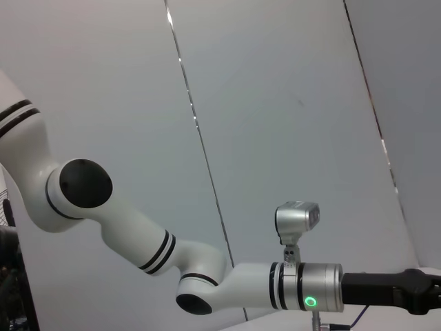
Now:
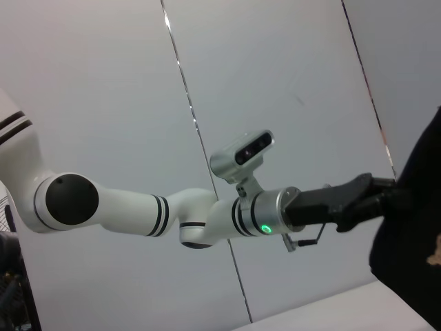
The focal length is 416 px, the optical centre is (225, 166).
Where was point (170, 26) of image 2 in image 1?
[172, 23]
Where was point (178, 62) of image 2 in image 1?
[179, 59]
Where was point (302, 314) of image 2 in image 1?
[297, 313]
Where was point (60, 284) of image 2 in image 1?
[57, 278]
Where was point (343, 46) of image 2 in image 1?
[344, 48]
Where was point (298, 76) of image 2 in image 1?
[299, 76]
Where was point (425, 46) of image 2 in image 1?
[426, 50]
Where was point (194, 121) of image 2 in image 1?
[194, 118]
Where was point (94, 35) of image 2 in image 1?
[97, 30]
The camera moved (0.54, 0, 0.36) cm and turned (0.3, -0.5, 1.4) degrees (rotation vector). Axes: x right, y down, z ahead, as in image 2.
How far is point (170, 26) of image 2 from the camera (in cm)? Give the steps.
In image 1: (172, 23)
Lens distortion: small
With the camera's turn undone = (172, 23) rotated by (-0.3, 0.5, -1.4) degrees = (172, 27)
Parallax in x = 172 - 170 = 2 px, too small to triangulate
Depth: about 91.1 cm
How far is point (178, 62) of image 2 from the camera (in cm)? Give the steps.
In image 1: (179, 59)
Lens distortion: small
With the camera's turn undone = (179, 59) rotated by (-0.3, 0.5, -1.4) degrees = (180, 63)
Parallax in x = 180 - 178 = 2 px, too small to triangulate
Depth: about 90.7 cm
